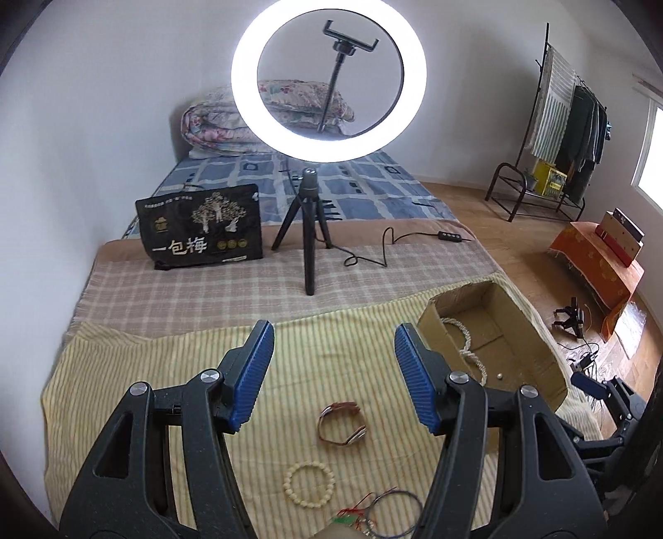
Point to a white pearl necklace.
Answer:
(468, 350)

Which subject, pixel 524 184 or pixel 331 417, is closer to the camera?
pixel 331 417

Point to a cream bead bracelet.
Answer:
(308,484)

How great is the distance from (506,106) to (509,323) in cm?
203.4

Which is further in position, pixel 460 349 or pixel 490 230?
pixel 490 230

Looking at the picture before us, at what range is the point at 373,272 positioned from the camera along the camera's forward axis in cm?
48.3

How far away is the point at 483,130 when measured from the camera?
1.562 m

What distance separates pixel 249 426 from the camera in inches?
9.73

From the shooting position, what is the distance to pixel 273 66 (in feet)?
3.524

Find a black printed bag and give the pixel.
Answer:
(200, 226)

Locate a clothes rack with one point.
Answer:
(556, 136)

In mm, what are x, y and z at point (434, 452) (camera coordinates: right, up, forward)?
(127, -238, 236)

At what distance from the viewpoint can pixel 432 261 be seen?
0.528 meters

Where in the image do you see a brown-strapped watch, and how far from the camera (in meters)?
(342, 423), 0.266 meters

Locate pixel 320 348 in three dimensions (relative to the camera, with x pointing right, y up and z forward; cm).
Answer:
(-1.7, -12.1, 34.5)

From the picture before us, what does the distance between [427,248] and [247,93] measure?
18.98 inches

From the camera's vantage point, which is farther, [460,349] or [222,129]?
[222,129]

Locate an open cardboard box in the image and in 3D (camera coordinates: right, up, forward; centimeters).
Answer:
(534, 332), at (33.8, -11.8, 31.8)

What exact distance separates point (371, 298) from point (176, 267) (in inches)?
14.63

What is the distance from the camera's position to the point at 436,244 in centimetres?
58.1

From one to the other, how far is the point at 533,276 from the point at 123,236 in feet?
5.817

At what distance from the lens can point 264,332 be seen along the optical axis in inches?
4.06

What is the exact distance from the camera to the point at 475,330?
0.383 metres
